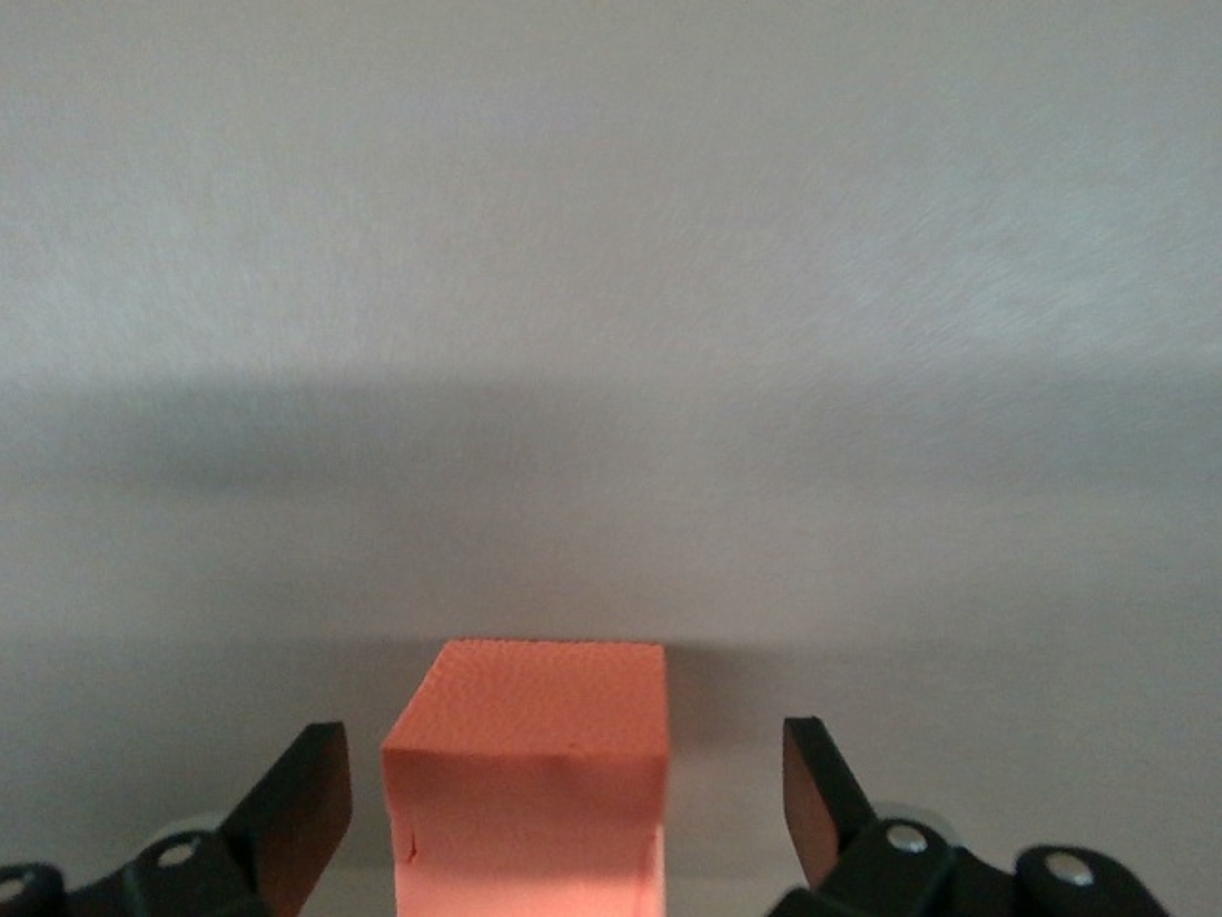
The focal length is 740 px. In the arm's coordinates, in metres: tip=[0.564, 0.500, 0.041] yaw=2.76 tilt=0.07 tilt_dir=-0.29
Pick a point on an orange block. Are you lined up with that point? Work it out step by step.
Orange block: at (527, 749)
Going straight down, the gripper lands at: (567, 730)
Error right in the picture ≈ -0.003 m
Error up in the picture ≈ 0.010 m (measured parallel to the ground, though from here the point appears below the landing spot)
Picture right, in the arm's axes = (cos(yaw), sin(yaw)) = (cos(2.76), sin(2.76)) = (-0.928, 0.372)
Picture up, in the arm's axes = (-sin(yaw), cos(yaw)) = (-0.372, -0.928)
Move = error right × picture right + error up × picture up = -0.003 × (-0.928, 0.372) + 0.010 × (-0.372, -0.928) = (-0.001, -0.010) m
Target = tip + move = (0.564, 0.500) + (-0.001, -0.010) = (0.563, 0.490) m
Length of the move = √((-0.001)² + (-0.010)²) = 0.010 m
Lined up (within 0.02 m)? 0.010 < 0.02, so yes
